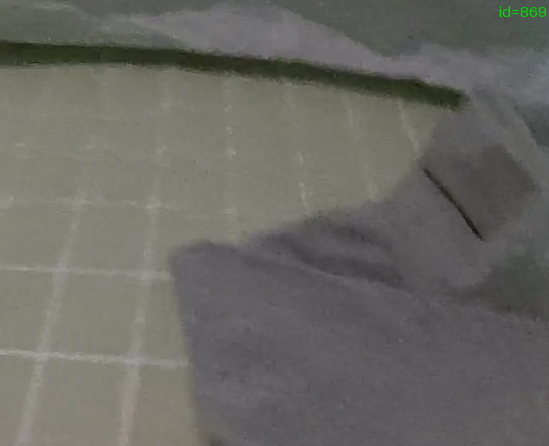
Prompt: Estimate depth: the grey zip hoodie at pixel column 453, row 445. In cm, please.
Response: About 22.7 centimeters

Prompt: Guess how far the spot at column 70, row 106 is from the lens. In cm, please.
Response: About 36.7 centimeters

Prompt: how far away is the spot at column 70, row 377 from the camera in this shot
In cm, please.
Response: About 23.2 centimeters

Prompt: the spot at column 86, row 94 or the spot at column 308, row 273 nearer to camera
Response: The spot at column 308, row 273

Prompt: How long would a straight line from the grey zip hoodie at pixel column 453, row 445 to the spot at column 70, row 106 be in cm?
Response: About 28.4 centimeters

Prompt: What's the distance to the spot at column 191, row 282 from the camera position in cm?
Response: About 25.9 centimeters

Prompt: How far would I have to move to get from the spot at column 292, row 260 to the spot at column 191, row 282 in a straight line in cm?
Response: About 4.9 centimeters

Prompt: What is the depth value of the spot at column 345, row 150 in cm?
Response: About 37.0 centimeters

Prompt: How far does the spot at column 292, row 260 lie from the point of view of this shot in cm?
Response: About 28.2 centimeters

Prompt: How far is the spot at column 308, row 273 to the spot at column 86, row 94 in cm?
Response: About 19.5 centimeters

